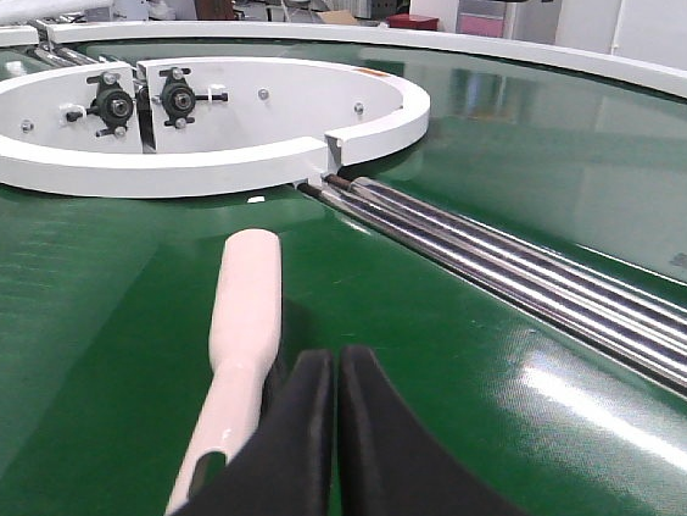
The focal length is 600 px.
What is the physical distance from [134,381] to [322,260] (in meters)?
0.194

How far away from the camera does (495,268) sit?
1.646 feet

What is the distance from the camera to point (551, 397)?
0.360 metres

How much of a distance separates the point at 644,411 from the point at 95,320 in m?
0.352

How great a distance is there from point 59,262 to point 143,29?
4.043ft

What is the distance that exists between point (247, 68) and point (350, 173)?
1.639ft

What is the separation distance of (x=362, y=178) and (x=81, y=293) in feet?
1.109

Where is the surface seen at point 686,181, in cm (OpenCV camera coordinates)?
(39.6, -8.9, 70.7)

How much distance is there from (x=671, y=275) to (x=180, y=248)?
16.16 inches

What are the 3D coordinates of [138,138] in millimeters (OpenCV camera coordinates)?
(-365, -213, 1061)

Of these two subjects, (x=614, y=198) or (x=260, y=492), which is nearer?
(x=260, y=492)

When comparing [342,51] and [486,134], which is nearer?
[486,134]

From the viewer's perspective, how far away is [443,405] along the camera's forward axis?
0.352m

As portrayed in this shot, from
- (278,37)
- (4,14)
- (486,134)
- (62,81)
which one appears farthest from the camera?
(4,14)

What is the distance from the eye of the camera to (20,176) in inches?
23.63

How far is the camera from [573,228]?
587 millimetres

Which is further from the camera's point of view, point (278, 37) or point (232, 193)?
point (278, 37)

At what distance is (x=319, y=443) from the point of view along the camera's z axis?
86mm

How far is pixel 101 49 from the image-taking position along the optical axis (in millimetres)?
1397

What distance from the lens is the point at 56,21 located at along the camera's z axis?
5.987 feet

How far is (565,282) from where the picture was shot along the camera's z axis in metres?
0.483

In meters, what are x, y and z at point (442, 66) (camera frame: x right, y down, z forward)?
(0.222, -0.428, 1.339)

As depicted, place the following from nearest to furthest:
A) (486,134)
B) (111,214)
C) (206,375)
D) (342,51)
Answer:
1. (206,375)
2. (111,214)
3. (486,134)
4. (342,51)
